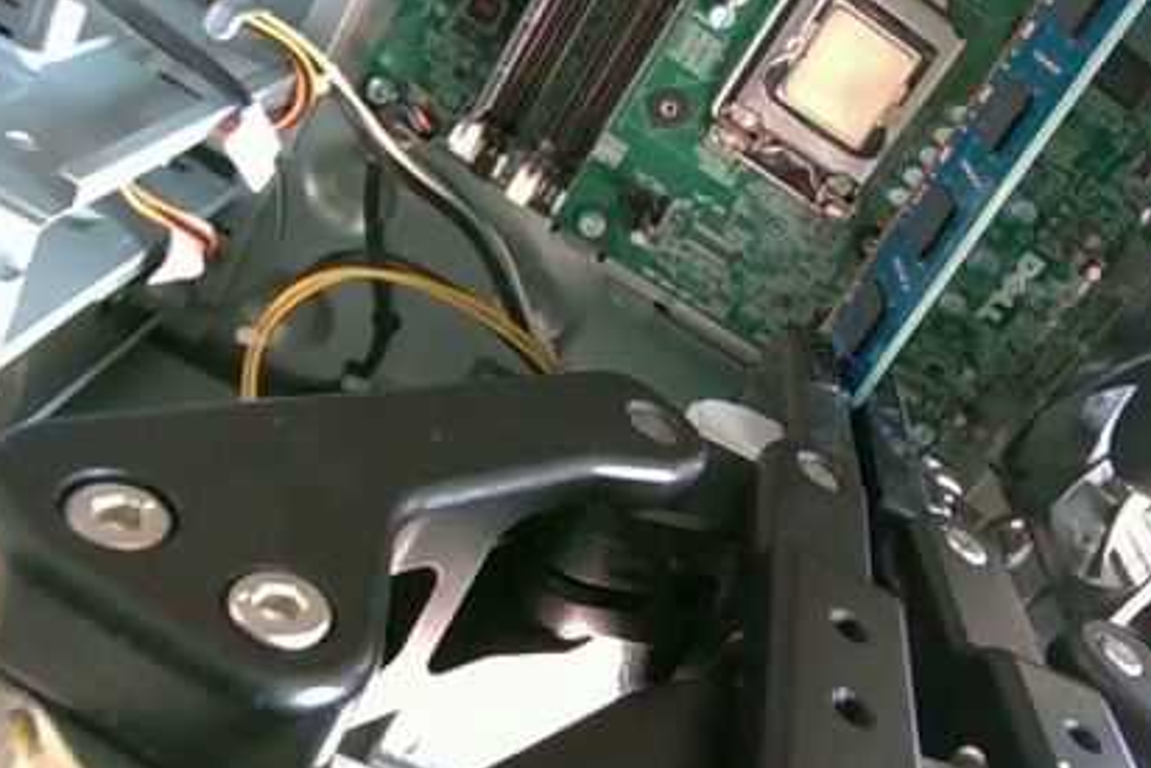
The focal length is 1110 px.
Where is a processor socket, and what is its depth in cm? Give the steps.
Location: (850, 54)
Edges: (773, 22), (908, 116)
Size in the image = √((908 − 773)² + (116 − 22)²) = 165 px
Real size ≈ 4.7 cm
Distance = focal length × real size ÷ size in the image = 1110 × 4.7 ÷ 165 = 31.6 cm
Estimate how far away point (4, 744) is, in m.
0.076
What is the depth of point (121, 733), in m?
0.072
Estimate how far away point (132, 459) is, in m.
0.080
